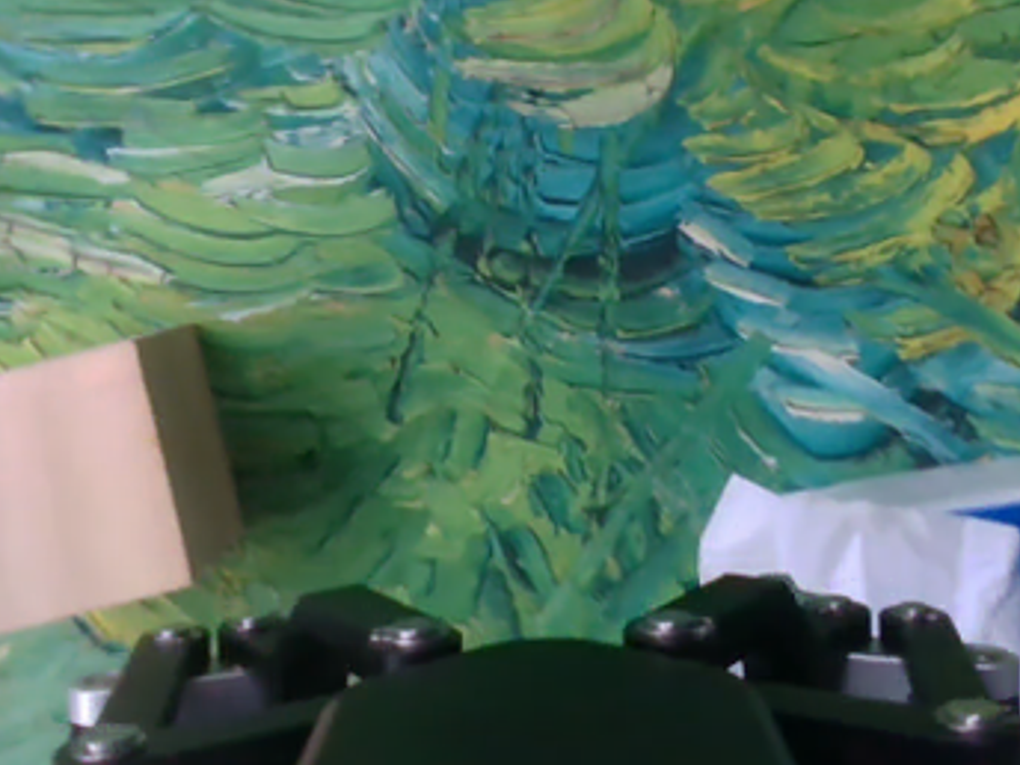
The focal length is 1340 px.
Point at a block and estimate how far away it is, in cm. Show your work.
Position in the image: (60, 455)
Edge pixels: (39, 363), (100, 607)
Apparent size = sqrt((100 - 39)**2 + (607 - 363)**2) = 252 px
Physical size ~ 5.8 cm
Depth = focal length * physical size / apparent size = 1340 * 5.8 / 252 = 30.8 cm
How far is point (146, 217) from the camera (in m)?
0.37
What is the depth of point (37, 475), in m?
0.31
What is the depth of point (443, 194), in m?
0.37
